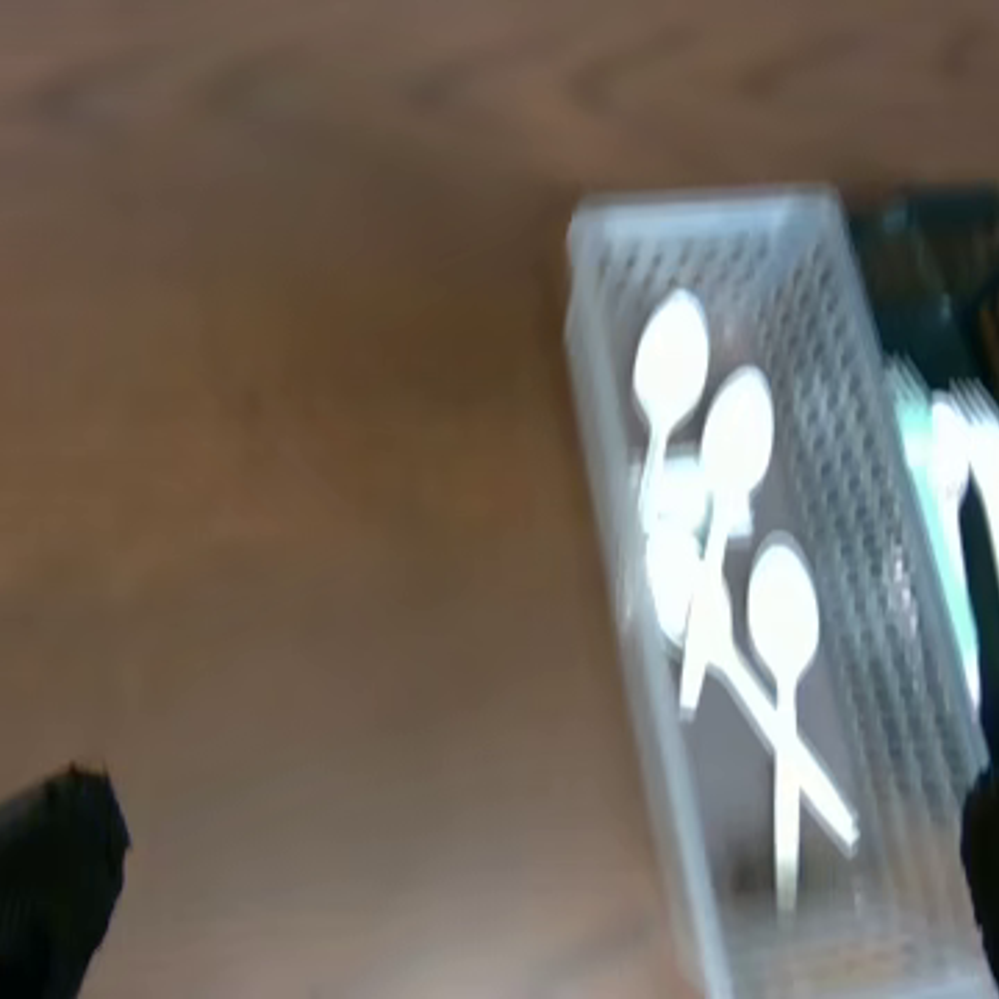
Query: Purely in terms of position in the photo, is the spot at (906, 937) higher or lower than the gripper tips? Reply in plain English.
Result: In the photo, the spot at (906, 937) appears lower than the gripper tips.
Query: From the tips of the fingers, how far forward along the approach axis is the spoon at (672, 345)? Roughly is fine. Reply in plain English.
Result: The spoon at (672, 345) is 393 millimeters ahead.
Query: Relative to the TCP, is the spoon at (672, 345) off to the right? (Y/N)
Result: Y
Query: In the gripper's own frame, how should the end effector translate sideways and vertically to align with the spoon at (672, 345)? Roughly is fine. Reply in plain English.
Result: Go 73 millimeters right and 63 millimeters down.
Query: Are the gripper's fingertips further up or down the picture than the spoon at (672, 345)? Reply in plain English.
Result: In the picture, the gripper's fingertips appear further down.
